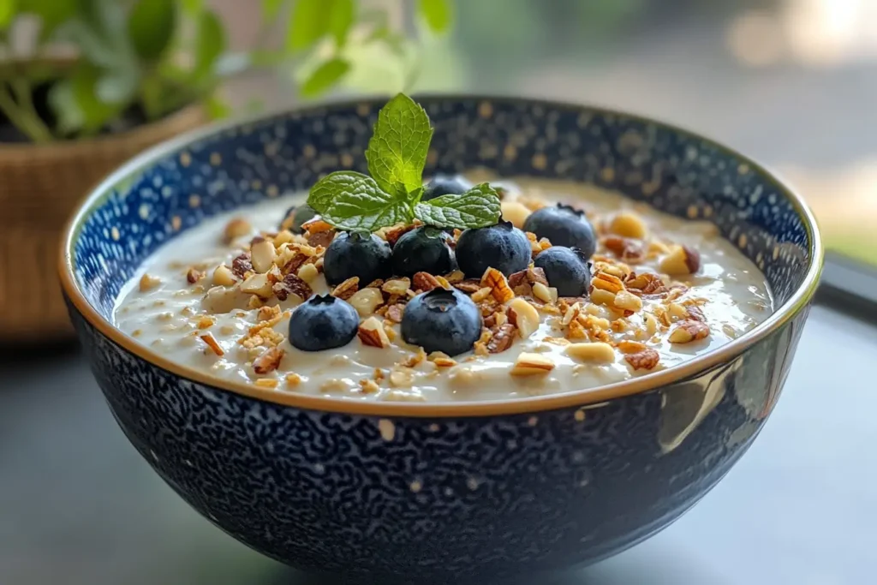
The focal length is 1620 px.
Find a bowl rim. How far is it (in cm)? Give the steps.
Position in the image: (438, 408)
Opposite edges: (59, 266), (806, 303)
Span in pixels = sqrt((806 - 59)^2 + (303 - 266)^2) = 748 px
True span: about 13.6 cm
Distance = focal length * true span / span in pixels = 1620 * 13.6 / 748 = 29.5 cm
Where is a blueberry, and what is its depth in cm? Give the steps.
Position in the image: (442, 322)
Opposite edges: (402, 318), (480, 325)
Span in pixels = sqrt((480 - 402)^2 + (325 - 318)^2) = 78 px
True span: about 1.6 cm
Distance = focal length * true span / span in pixels = 1620 * 1.6 / 78 = 33.2 cm
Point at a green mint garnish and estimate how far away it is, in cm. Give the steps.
Position in the image: (399, 182)
Opposite edges: (317, 182), (496, 192)
Span in pixels = sqrt((496 - 317)^2 + (192 - 182)^2) = 179 px
True span: about 3.8 cm
Distance = focal length * true span / span in pixels = 1620 * 3.8 / 179 = 34.4 cm
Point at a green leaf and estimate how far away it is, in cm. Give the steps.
Position in the image: (357, 203)
Opposite edges: (311, 191), (410, 215)
Span in pixels = sqrt((410 - 311)^2 + (215 - 191)^2) = 102 px
True span: about 2.2 cm
Distance = focal length * true span / span in pixels = 1620 * 2.2 / 102 = 34.9 cm
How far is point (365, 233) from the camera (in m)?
0.339
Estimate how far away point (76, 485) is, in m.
0.387
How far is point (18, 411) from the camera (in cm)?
41.7
